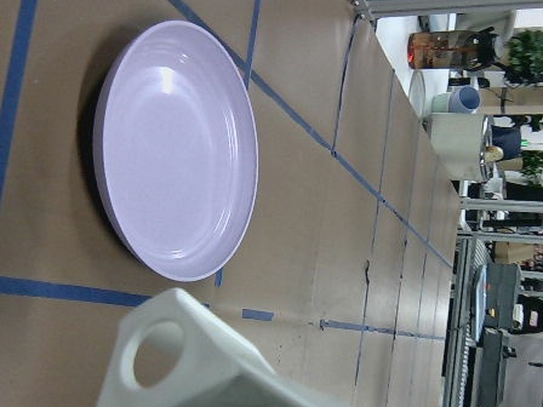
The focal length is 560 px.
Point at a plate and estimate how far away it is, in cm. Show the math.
Position in the image: (175, 138)
Edge pixels: (175, 21), (175, 279)
Size in the image = 279 - 21 = 258 px
Actual size ≈ 19.0 cm
Distance = focal length × actual size / size in the image = 560 × 19.0 / 258 = 41.2 cm
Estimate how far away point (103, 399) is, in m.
0.143
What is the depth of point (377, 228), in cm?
101.7
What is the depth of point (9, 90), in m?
0.315
